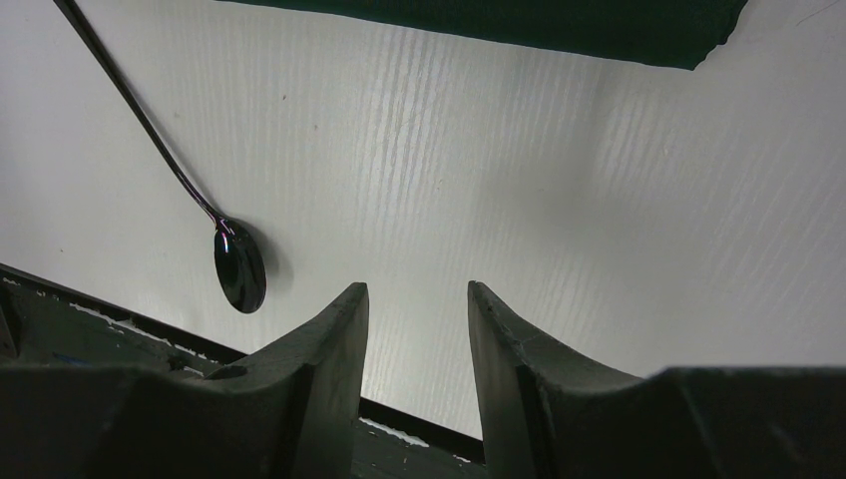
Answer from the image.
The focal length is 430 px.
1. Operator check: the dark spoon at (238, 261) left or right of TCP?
left
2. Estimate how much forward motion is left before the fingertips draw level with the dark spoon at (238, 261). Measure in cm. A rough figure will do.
6
